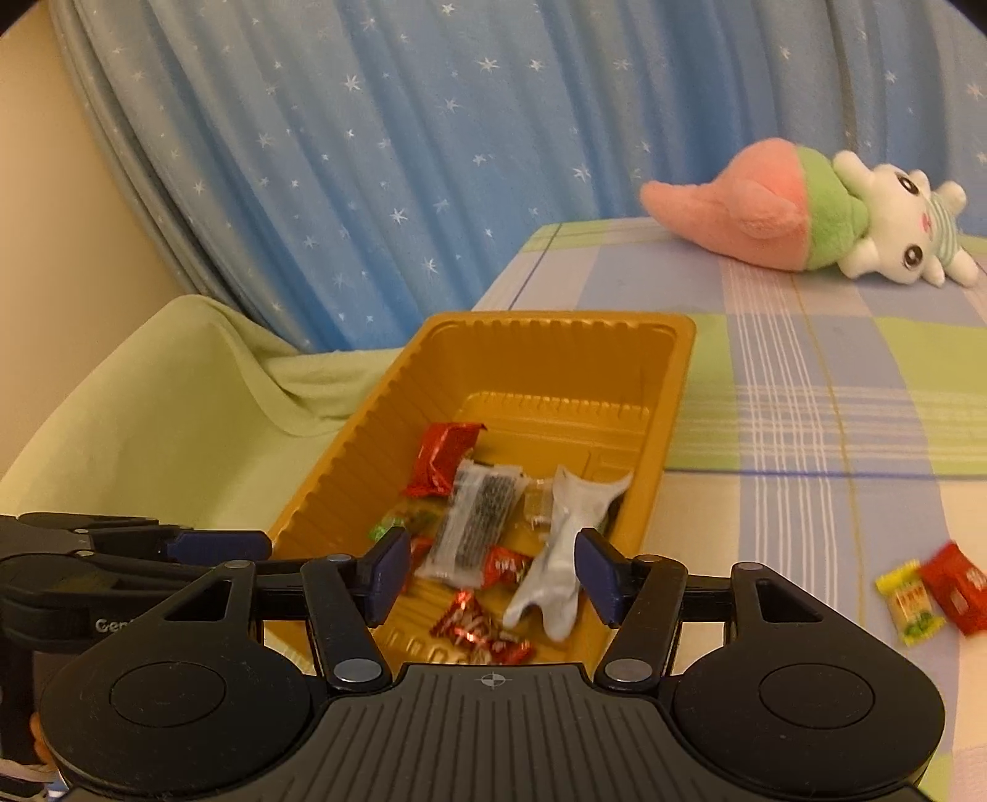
If you cut the photo in half but wanted to keep the plush toy, which half would you throw away, right or left? left
Would it be wrong to deny that the red candy packet seen at column 447, row 443 is to the right of the plush toy, from the camera's perspective? no
If the items were numbered upward starting from the bottom of the picture, which of the red candy packet seen at column 447, row 443 or the plush toy gets the smaller number? the red candy packet
Measuring distance in pixels from the image's bottom edge, which of the red candy packet seen at column 447, row 443 or the plush toy is farther? the plush toy
